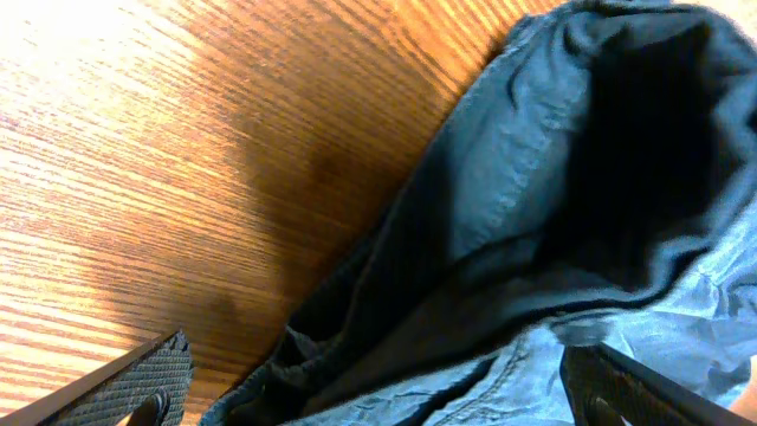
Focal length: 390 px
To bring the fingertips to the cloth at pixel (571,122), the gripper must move 7.0 cm to the right, 4.1 cm up and 6.7 cm forward.
